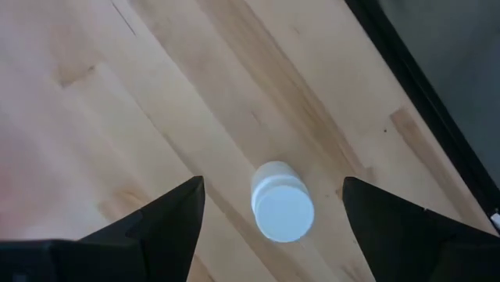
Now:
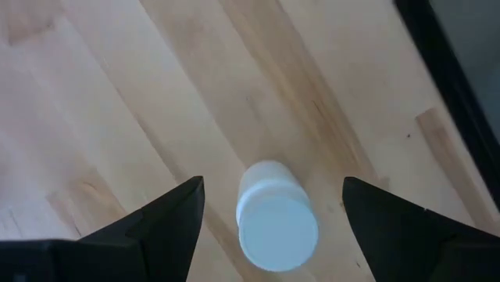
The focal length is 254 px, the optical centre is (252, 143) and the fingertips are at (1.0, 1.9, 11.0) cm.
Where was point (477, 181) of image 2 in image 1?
[447, 163]
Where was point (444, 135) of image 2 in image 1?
[415, 128]
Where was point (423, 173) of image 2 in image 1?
[401, 161]
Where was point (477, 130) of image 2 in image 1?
[441, 121]
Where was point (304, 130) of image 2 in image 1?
[299, 133]
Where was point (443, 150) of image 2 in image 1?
[415, 139]
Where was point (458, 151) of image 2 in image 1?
[427, 140]
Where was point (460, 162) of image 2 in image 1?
[431, 149]
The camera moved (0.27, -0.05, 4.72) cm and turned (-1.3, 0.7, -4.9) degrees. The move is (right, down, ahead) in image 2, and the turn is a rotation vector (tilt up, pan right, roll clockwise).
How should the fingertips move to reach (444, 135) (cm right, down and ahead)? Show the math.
Same point in image 1: (415, 128)
Lens distortion: small
With the camera's turn undone = (415, 128) rotated by (1.3, -0.7, 4.9) degrees = (412, 136)
Shift in x = 412 - 444 = -32 px
Pixels from centre = 412 - 252 = 160 px
Depth = (focal length × move right - pixels from centre × move ahead) / shift = (254 × 0.27 - 160 × 4.72) / (-32) = (68.58 - 755.2) / (-32) = -686.62 / (-32) = 21.5 cm
Right of the camera ≈ 16.6 cm
Down from the camera ≈ -0.7 cm
From the fingertips = (right, down, depth) - fingertips = (16.6, -0.7, 21.5) - (1.0, 1.9, 11.0) = (15.6, -2.6, 10.5) cm
Between the fingers? no
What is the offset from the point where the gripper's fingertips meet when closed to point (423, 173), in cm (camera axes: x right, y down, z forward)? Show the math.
Same point in image 1: (401, 161)
Lens distortion: small
With the camera's turn undone = (401, 161) rotated by (1.3, -0.7, 4.9) degrees = (395, 168)
Shift in x = 395 - 423 = -28 px
Pixels from centre = 395 - 252 = 143 px
Depth = (focal length × move right - pixels from centre × move ahead) / shift = (254 × 0.27 - 143 × 4.72) / (-28) = (68.58 - 674.96) / (-28) = -606.38 / (-28) = 21.7 cm
Right of the camera ≈ 14.9 cm
Down from the camera ≈ 2.6 cm
From the fingertips = (right, down, depth) - fingertips = (14.9, 2.6, 21.7) - (1.0, 1.9, 11.0) = (13.9, 0.7, 10.7) cm
Between the fingers? no
